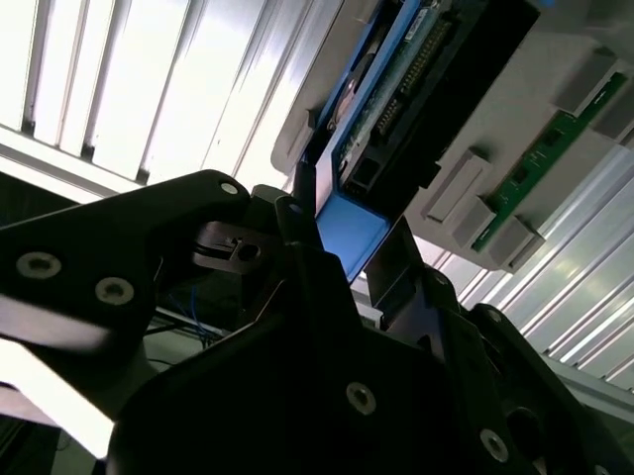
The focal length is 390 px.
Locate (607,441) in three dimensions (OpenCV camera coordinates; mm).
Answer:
(65, 46, 86)

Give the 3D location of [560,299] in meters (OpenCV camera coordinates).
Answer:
(0.216, 0.057, 0.343)

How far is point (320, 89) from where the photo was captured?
0.814 feet

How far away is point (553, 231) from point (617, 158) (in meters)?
0.066

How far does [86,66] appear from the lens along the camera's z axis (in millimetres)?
247

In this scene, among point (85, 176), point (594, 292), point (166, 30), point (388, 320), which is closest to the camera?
point (388, 320)

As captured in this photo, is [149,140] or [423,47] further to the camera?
[149,140]

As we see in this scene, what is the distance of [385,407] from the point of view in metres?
0.066

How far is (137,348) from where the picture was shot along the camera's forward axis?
2.75 inches

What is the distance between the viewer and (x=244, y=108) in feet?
0.855

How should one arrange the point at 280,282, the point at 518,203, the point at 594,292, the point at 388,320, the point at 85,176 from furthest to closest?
the point at 594,292 → the point at 85,176 → the point at 518,203 → the point at 388,320 → the point at 280,282

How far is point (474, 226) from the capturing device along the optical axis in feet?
0.912

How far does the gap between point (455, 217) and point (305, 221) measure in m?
0.204

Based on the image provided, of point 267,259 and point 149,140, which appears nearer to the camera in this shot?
point 267,259

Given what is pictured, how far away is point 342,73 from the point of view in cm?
23.9

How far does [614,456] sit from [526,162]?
0.221m

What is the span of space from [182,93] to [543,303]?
33.9 centimetres

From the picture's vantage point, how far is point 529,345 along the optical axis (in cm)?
11.0

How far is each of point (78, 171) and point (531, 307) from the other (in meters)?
0.387

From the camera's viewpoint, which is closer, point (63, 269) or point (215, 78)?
point (63, 269)

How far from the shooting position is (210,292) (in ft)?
4.409

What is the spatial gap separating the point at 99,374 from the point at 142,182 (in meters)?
0.252

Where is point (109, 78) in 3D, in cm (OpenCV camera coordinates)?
(-13.3, -10.1, 25.0)
